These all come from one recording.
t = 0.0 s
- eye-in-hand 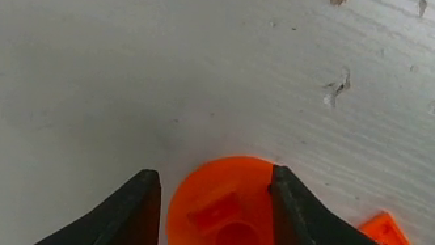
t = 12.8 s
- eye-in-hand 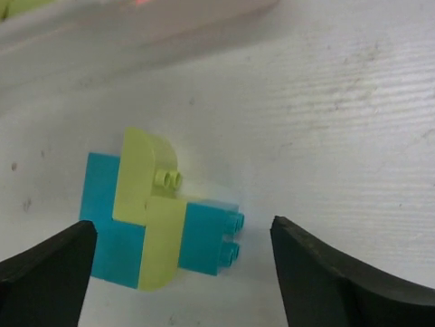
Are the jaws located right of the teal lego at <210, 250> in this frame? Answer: no
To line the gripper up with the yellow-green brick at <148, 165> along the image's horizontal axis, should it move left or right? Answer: left
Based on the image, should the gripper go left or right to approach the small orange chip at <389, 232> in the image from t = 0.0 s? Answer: right
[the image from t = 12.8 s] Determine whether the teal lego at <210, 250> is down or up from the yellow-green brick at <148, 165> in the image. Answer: down
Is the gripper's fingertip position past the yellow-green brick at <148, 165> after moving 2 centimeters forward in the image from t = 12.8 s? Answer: no
